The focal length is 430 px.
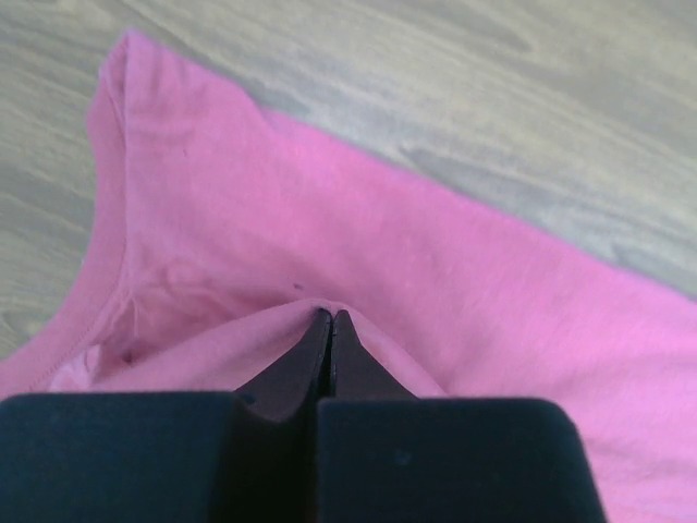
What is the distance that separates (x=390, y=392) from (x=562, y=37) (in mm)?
215

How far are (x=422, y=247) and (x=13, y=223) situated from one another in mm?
213

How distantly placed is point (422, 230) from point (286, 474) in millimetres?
178

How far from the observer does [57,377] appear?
0.739 feet

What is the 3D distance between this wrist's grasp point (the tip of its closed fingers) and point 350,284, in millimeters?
75

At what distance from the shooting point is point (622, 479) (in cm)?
23.6

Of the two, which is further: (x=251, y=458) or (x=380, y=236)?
(x=380, y=236)

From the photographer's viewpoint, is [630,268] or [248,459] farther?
[630,268]

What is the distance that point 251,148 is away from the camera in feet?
0.701

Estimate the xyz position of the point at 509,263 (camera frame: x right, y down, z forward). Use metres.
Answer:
(0.083, -0.002, 0.223)

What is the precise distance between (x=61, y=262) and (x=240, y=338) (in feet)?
0.343

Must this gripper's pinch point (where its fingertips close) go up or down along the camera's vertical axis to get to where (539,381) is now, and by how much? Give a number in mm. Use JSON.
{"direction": "down", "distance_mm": 44}

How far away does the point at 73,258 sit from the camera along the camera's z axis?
22.2 centimetres

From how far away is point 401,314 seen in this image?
225 millimetres

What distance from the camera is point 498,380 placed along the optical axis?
0.753 ft

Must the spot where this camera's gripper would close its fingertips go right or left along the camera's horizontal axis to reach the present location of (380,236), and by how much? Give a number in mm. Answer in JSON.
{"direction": "right", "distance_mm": 21}

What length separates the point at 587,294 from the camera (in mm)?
225

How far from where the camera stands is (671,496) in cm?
23.7

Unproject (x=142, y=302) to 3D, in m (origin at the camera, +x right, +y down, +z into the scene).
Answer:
(-0.111, 0.019, 0.224)

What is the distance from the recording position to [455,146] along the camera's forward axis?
8.50 inches

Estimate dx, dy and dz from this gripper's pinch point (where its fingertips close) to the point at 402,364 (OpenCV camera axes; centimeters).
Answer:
(3.3, 3.2, 7.2)

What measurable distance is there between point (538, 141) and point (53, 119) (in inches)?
9.72

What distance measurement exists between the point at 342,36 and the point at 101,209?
151mm

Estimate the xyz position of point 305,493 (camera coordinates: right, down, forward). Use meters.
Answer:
(-0.007, 0.033, 0.061)
